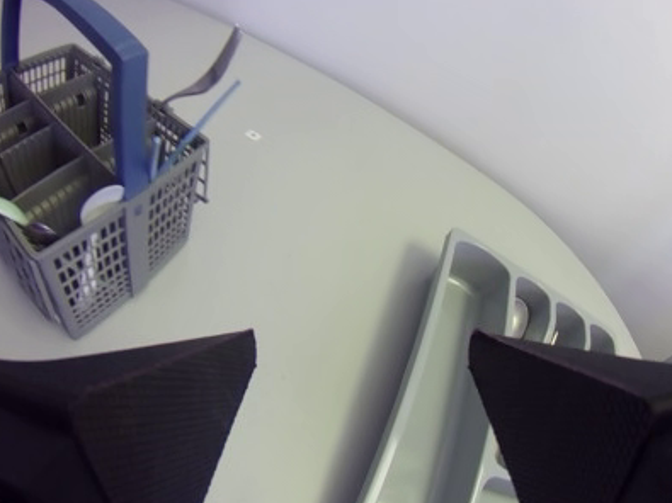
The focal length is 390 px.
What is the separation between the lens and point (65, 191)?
0.215m

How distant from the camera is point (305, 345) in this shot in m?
0.325

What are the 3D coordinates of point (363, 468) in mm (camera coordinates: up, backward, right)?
(-172, -272, 19)

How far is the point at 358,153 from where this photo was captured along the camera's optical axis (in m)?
0.531

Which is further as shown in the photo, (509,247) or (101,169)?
(509,247)

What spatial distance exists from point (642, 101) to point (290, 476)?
698 mm

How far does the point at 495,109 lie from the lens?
58.3 centimetres

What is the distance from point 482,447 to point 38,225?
0.344 m

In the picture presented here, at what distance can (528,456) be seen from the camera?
0.220 ft

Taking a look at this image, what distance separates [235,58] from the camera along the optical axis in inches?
22.99

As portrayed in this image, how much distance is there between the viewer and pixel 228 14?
666 millimetres

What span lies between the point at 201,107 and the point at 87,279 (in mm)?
329

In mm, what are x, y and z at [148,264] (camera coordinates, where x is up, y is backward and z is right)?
(-10, -274, -145)

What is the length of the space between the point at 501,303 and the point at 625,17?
490 millimetres

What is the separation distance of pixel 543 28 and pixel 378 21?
27.6cm

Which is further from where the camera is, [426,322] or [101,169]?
[426,322]

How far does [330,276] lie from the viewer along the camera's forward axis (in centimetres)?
38.2

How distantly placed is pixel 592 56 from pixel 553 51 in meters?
0.067

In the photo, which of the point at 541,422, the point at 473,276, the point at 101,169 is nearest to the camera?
the point at 541,422

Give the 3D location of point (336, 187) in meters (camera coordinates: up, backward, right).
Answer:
(0.078, -0.467, 0.000)

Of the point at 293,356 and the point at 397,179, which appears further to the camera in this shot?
the point at 397,179

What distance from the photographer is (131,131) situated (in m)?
0.174

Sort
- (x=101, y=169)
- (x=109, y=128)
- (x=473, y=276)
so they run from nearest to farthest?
(x=101, y=169)
(x=109, y=128)
(x=473, y=276)
